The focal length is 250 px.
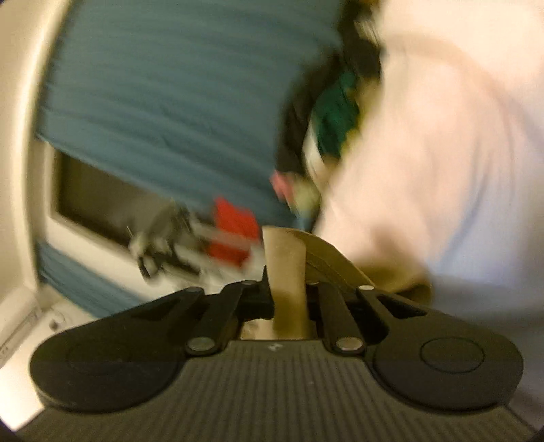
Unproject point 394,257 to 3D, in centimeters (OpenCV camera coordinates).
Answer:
(7.8, 3.0, 15.3)

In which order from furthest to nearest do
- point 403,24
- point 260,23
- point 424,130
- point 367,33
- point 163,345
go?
point 260,23 > point 367,33 > point 403,24 > point 424,130 > point 163,345

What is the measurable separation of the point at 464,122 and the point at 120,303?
2097mm

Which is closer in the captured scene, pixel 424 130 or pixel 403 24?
pixel 424 130

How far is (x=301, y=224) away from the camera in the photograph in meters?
1.14

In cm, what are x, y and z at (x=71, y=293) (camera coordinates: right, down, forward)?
(-174.5, 69.4, 154.3)

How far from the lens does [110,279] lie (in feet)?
5.33

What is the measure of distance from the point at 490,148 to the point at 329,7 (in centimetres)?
134.5

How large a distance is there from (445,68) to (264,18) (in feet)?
4.04

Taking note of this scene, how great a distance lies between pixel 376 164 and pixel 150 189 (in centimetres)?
128.1

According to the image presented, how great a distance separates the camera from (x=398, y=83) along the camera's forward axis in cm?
18.7

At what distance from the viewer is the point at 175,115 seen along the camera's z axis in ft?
3.89

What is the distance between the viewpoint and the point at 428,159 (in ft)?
0.45

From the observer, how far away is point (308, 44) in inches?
40.84

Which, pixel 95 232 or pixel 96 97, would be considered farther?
pixel 95 232

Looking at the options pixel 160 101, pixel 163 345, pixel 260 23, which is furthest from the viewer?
pixel 160 101

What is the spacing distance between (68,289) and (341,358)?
7.898 feet

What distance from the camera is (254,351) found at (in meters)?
0.06

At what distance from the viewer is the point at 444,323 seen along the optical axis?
0.182 feet

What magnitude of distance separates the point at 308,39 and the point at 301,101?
523 mm

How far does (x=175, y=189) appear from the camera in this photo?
1256 mm

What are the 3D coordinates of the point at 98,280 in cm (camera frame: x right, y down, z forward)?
(-138.8, 53.2, 156.4)

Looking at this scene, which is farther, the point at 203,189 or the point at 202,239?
the point at 203,189
